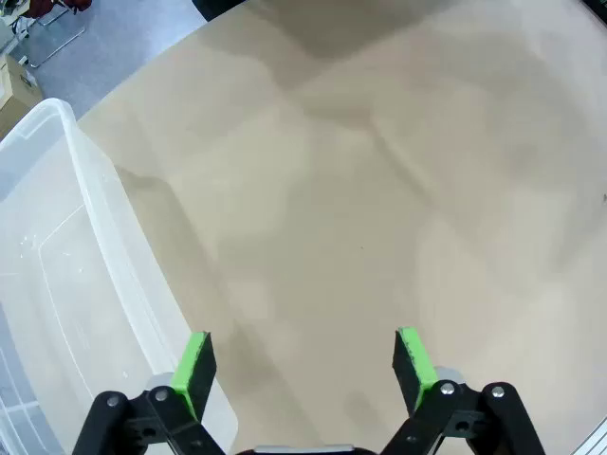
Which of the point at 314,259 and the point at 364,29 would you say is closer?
the point at 314,259

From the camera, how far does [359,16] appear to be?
29.8 cm

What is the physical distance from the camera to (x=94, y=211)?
18.4 cm

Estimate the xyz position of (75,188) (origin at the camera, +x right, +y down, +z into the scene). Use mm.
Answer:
(-227, -44, 289)

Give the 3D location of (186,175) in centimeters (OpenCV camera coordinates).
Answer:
(-10.1, -4.9, 28.3)

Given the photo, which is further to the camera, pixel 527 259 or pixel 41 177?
pixel 41 177

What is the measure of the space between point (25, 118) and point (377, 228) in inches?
11.89

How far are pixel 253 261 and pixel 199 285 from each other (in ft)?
0.16

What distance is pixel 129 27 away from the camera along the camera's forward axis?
1.47 m

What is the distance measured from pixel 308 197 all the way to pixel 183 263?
11.5 cm

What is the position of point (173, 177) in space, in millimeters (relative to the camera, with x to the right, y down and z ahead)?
(-114, -48, 285)

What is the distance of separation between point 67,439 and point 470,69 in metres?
0.54

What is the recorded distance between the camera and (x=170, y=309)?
251 mm

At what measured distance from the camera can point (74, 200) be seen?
28.9cm

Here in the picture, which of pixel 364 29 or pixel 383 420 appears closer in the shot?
pixel 383 420

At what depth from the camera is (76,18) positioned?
62.23 inches

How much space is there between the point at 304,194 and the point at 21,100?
1.70m

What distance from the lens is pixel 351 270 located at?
25.5 cm

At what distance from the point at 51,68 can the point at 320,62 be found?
2147 millimetres

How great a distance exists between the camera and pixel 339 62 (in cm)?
28.9

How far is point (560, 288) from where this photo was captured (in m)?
0.23
